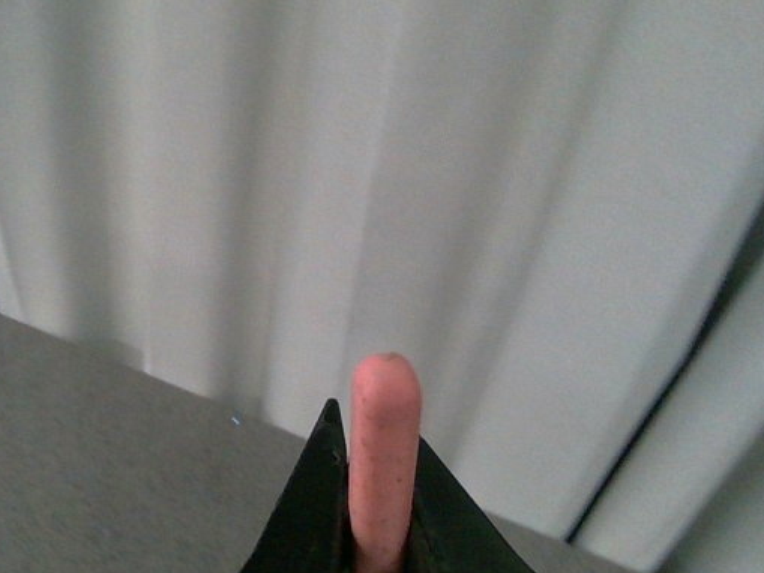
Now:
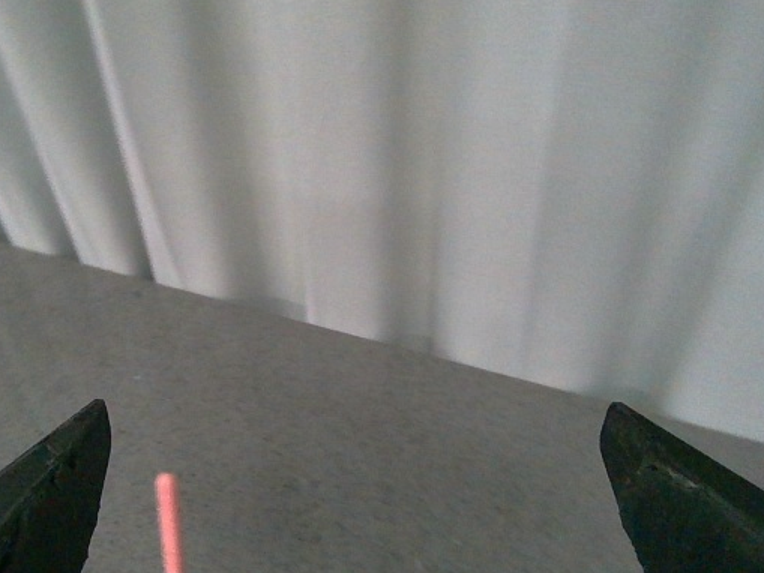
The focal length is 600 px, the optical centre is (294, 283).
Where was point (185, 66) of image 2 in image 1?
[49, 112]
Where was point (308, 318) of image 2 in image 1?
[145, 368]
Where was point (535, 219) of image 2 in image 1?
[348, 309]
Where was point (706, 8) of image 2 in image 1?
[489, 159]
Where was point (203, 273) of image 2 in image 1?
[47, 309]
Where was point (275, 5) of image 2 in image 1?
[139, 77]
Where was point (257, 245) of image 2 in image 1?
[105, 289]
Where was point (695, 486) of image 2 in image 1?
on the gripper
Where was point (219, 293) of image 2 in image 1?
[61, 331]
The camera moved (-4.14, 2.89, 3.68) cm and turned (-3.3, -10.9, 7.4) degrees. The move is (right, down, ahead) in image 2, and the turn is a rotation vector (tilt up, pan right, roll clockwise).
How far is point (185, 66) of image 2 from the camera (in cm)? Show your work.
Same point in image 1: (49, 112)
Lens distortion: small
With the camera's turn undone = (49, 112) rotated by (3.3, 10.9, -7.4) degrees = (150, 110)
Shift in y = 110 − 66 = 44 px
Pixels from centre = 110 − 283 = -173 px
Depth = (focal length × move down − pixels from centre × move ahead) / shift = (600 × 2.89 − (-173) × 3.68) / 44 = (1734 − (-636.64)) / 44 = 2370.64 / 44 = 53.9 cm
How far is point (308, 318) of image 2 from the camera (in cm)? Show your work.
Same point in image 1: (145, 368)
Lens distortion: small
With the camera's turn undone = (145, 368) rotated by (3.3, 10.9, -7.4) degrees = (272, 342)
Shift in x = 272 − 308 = -36 px
Pixels from centre = 272 − 294 = -22 px
Depth = (focal length × move right − pixels from centre × move ahead) / shift = (600 × (-4.14) − (-22) × 3.68) / (-36) = (-2484 − (-80.96)) / (-36) = -2403.04 / (-36) = 66.8 cm
